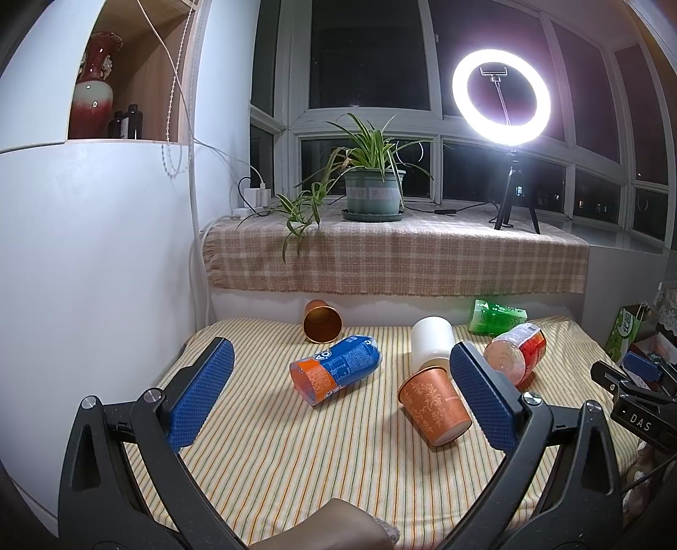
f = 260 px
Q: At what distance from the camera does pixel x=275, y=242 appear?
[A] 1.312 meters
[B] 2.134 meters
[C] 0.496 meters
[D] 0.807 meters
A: C
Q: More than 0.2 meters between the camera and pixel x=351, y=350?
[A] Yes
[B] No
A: A
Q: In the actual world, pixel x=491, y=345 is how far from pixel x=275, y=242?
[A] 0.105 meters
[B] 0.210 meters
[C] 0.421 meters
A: C
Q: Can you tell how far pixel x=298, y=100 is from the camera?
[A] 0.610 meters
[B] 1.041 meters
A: B
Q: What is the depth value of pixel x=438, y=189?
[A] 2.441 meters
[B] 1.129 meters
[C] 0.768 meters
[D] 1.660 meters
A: B
